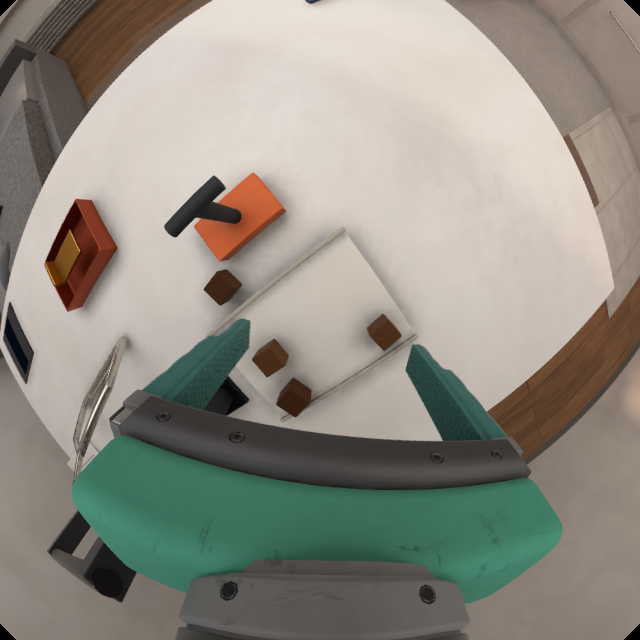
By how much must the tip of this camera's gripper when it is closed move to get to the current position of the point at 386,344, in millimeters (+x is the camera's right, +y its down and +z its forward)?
(66, 7, 84)

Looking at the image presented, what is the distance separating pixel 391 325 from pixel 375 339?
24 millimetres

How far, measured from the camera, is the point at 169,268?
33.6 centimetres

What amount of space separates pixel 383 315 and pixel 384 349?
0.039 meters

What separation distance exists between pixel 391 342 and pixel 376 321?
0.101ft

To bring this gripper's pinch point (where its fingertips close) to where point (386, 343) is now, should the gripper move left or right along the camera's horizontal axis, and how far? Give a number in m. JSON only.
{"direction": "right", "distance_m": 0.066}

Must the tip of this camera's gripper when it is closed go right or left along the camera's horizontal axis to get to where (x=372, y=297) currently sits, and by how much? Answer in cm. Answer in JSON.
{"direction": "right", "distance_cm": 5.4}

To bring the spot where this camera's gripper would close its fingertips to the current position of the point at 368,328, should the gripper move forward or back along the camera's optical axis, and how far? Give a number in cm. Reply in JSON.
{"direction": "forward", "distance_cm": 10.0}

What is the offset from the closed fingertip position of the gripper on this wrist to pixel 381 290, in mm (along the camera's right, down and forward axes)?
(65, -56, 102)

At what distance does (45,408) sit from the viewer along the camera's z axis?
46.5 cm

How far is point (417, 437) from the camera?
15.59 inches

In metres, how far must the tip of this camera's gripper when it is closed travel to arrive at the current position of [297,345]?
0.131

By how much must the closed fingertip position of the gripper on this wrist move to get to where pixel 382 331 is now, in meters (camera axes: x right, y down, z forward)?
(0.061, -0.008, 0.080)

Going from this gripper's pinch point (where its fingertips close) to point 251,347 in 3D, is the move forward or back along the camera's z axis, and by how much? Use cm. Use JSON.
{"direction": "forward", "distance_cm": 13.0}

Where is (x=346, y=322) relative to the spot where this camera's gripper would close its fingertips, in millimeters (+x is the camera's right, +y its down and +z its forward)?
(24, -18, 115)

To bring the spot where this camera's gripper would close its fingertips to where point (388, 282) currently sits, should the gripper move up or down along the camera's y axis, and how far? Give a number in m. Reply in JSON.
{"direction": "up", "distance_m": 0.069}

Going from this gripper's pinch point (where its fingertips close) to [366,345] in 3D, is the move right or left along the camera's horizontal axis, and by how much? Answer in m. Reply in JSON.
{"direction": "right", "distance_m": 0.050}

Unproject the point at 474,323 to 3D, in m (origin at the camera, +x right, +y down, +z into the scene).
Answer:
(0.222, 0.005, 0.338)

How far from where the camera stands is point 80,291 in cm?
32.0

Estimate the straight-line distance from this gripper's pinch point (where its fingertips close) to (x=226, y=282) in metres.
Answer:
0.170
